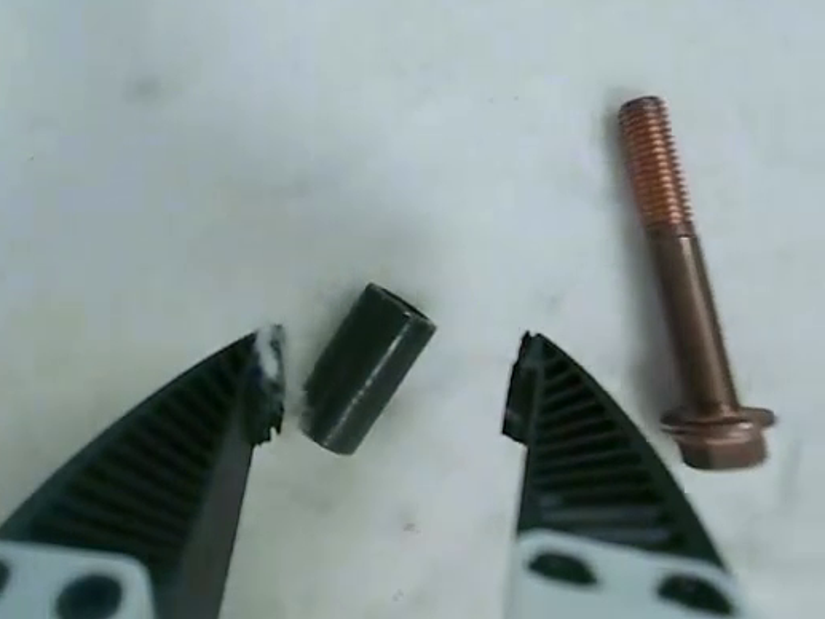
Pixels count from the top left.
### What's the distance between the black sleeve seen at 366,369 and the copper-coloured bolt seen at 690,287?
About 0.072 m.

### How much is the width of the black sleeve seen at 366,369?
About 0.019 m.

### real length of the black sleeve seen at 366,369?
About 0.038 m.

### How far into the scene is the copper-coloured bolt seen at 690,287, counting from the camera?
About 0.155 m.

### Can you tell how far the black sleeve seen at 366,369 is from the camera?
About 0.159 m.

